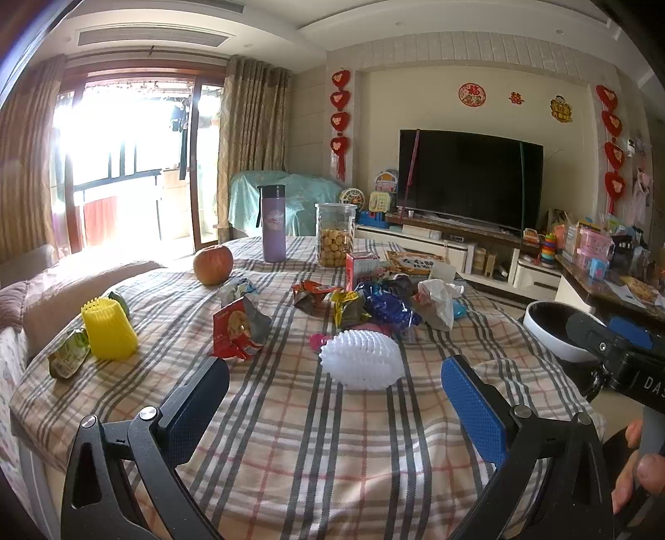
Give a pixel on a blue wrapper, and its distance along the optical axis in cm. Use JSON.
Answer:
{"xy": [392, 308], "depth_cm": 33.9}

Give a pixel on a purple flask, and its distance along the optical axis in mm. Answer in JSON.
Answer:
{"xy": [272, 224], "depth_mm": 606}

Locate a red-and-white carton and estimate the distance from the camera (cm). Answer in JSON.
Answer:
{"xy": [362, 270], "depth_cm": 40.5}

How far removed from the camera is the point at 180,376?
9.79 inches

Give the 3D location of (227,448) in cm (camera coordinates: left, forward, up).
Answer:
(9.6, 17.6, -14.4)

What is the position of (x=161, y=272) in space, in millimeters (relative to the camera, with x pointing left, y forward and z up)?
(462, 557, 33)

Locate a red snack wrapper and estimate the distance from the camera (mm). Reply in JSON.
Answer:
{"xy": [238, 328], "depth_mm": 288}

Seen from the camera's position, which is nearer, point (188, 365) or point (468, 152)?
point (188, 365)

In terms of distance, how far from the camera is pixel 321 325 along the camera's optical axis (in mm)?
363

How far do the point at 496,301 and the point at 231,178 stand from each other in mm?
2593

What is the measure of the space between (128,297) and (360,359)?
472mm

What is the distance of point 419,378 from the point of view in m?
0.273

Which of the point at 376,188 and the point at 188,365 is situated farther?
the point at 376,188

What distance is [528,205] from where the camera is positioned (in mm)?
1406

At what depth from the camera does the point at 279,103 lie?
2.405 m

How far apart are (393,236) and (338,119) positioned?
1.334 metres

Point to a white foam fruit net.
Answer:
(360, 358)

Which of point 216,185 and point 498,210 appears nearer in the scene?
point 498,210

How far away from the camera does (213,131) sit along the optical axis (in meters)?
2.177

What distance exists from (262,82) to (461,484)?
324.5 centimetres

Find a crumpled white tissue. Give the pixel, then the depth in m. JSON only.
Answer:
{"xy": [436, 302], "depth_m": 0.347}

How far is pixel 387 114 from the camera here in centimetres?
202.6

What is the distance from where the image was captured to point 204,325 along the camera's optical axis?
345mm
